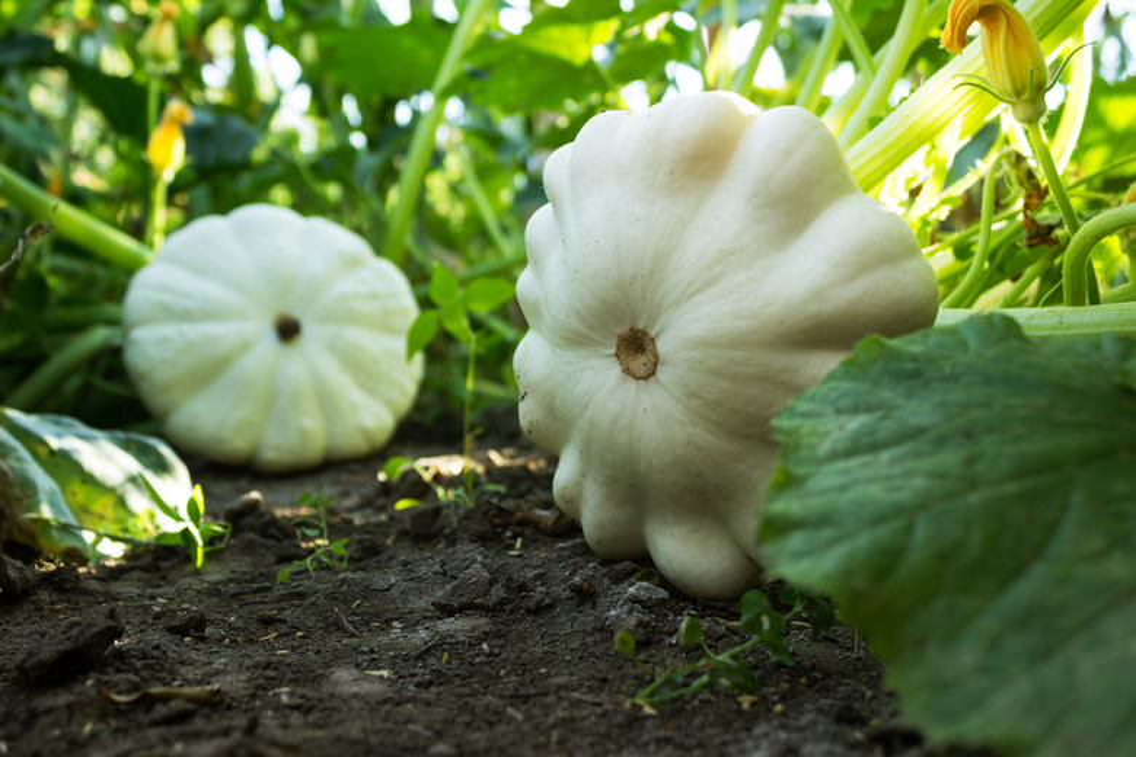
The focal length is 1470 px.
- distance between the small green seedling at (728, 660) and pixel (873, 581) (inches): 3.6
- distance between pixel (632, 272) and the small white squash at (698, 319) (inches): 1.3
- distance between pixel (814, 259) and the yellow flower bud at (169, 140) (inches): 22.2
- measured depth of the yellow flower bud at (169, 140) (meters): 0.974
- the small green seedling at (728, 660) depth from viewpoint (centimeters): 51.4
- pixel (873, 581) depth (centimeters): 43.8
